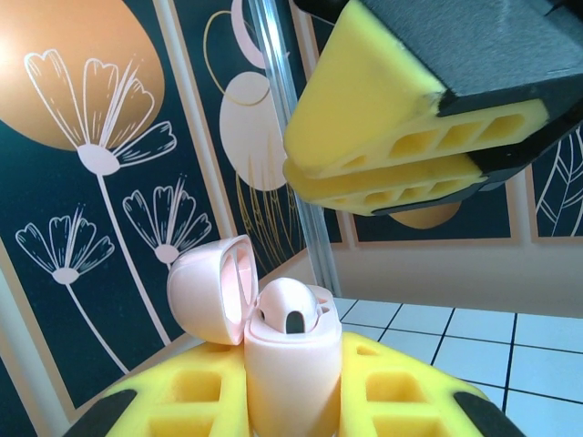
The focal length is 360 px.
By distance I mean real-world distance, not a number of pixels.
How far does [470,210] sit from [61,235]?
67.3 cm

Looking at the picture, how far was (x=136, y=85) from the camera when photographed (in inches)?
21.43

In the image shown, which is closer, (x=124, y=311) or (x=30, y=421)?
(x=30, y=421)

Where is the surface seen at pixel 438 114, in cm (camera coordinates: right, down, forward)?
(3.2, -2.3, 7.7)

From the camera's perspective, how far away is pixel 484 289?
701 millimetres

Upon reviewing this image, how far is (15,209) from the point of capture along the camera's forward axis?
1.360 ft

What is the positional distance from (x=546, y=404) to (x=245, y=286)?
51.2cm

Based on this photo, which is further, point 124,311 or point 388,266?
point 388,266

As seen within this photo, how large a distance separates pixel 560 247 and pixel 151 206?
0.684 metres

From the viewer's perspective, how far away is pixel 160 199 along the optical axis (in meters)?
0.567

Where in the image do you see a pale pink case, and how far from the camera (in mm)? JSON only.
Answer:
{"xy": [290, 369], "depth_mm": 63}

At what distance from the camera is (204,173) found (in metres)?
0.641

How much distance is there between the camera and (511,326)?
58.2 centimetres

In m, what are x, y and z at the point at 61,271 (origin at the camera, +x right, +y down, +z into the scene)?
(-0.287, 0.064, 0.449)

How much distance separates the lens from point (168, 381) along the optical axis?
63 mm

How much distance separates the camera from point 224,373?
0.066 meters

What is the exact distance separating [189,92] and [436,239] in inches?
21.72

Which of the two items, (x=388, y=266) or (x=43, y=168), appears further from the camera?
(x=388, y=266)
